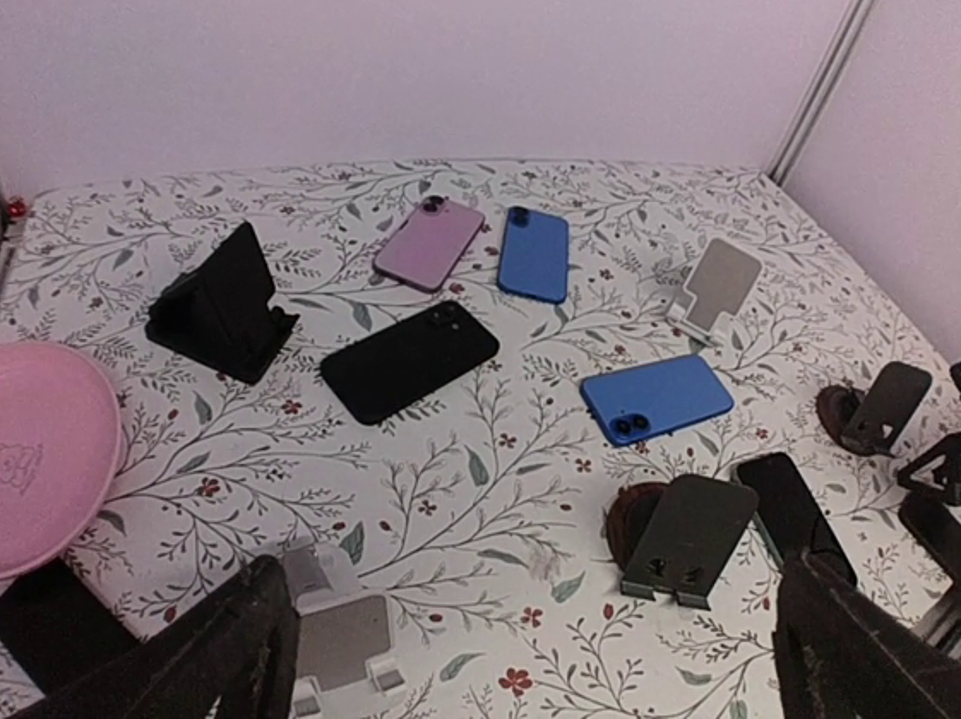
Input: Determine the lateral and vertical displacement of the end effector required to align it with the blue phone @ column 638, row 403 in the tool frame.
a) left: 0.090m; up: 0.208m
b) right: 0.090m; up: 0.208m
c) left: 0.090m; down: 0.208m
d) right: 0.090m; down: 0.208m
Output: d) right: 0.090m; down: 0.208m
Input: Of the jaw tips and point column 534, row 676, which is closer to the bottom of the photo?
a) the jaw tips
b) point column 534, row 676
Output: b) point column 534, row 676
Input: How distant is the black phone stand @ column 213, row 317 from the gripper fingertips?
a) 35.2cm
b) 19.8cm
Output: a) 35.2cm
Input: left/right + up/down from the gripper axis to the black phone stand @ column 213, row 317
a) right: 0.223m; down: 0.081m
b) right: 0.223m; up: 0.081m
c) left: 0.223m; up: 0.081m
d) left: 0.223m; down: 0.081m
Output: d) left: 0.223m; down: 0.081m
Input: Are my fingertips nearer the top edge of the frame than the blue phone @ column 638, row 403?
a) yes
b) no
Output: b) no
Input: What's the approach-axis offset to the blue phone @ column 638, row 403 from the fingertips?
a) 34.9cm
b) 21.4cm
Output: a) 34.9cm
